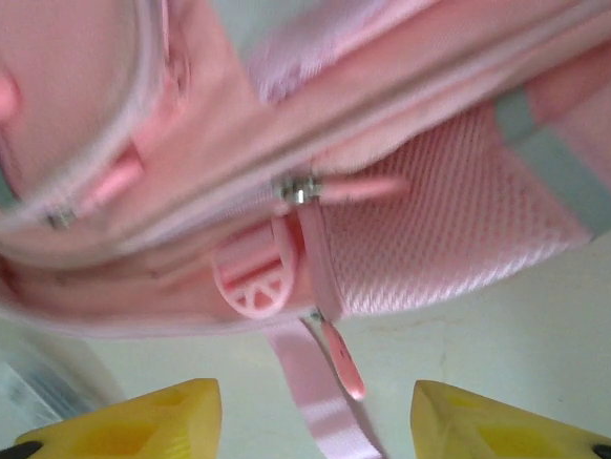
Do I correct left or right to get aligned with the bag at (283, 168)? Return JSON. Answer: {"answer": "left"}
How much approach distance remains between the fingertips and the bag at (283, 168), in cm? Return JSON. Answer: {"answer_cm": 6.0}
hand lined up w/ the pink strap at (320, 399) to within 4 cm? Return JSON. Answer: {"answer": false}
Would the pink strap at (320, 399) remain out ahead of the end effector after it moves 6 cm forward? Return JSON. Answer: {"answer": true}
